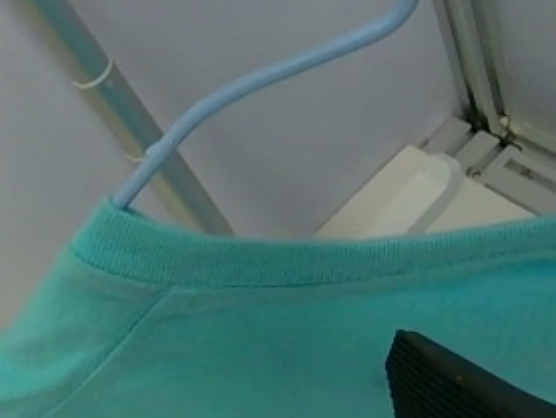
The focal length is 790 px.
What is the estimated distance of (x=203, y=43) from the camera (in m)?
0.500

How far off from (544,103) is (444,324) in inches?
18.96

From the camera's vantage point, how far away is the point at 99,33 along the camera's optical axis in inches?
17.69

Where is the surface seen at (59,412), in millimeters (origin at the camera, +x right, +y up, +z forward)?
(-61, -57, 212)

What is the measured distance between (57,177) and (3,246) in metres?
0.054

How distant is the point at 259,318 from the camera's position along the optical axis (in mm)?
197

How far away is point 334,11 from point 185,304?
0.407 meters

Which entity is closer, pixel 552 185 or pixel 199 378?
pixel 199 378

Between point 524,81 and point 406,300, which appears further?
point 524,81

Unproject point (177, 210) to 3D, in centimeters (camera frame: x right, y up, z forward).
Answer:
(-5.8, -0.1, 44.7)

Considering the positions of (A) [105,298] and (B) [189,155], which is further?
(B) [189,155]

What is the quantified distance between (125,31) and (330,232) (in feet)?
0.868

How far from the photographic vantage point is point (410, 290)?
0.198m

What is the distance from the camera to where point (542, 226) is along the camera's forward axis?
18.3 cm

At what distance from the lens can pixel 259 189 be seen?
594mm

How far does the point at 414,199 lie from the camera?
630 mm

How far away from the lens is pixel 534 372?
224mm

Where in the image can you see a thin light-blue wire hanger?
(308, 61)
